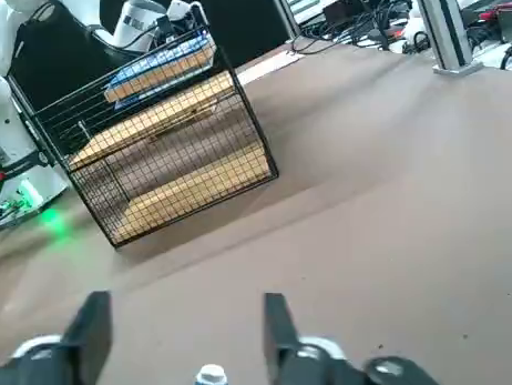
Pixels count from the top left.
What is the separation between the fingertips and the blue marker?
3.3 cm
